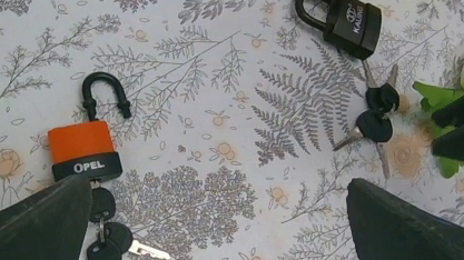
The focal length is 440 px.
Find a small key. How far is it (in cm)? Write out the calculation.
Location: (102, 212)
Opposite edges: (101, 221), (105, 189)
Span in the image = sqrt((105 - 101)^2 + (221 - 189)^2) = 32 px
Real span ≈ 2.2 cm
Depth = focal length * real span / span in the image = 440 * 2.2 / 32 = 30.3 cm
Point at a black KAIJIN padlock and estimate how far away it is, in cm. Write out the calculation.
Location: (349, 27)
Opposite edges: (295, 2), (378, 37)
Span in the image = sqrt((378 - 295)^2 + (37 - 2)^2) = 90 px
Real span ≈ 8.9 cm
Depth = focal length * real span / span in the image = 440 * 8.9 / 90 = 43.5 cm
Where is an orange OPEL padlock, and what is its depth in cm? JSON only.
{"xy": [80, 147], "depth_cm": 30.0}
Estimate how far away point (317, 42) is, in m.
0.433
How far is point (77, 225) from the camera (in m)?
0.138
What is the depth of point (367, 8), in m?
0.433
